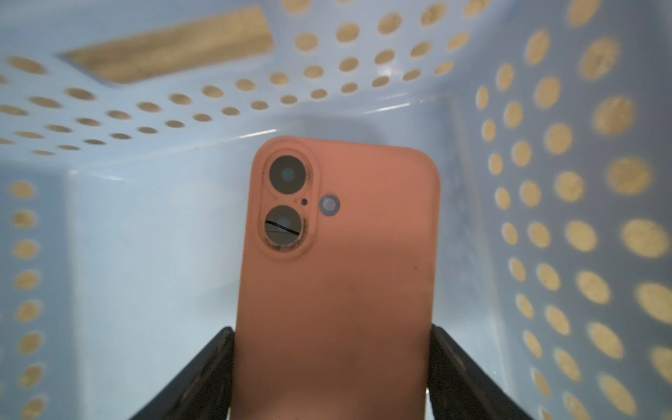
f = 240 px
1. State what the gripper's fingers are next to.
The dark fingers are on either side of the phone.
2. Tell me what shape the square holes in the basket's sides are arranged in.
The holes are round or oval, not square; they're in rows.
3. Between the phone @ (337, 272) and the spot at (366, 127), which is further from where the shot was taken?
My answer is the spot at (366, 127).
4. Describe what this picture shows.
A gripper's dark fingers are around an orange-pink phone, seen from the back, with a pale blue perforated plastic basket around it.
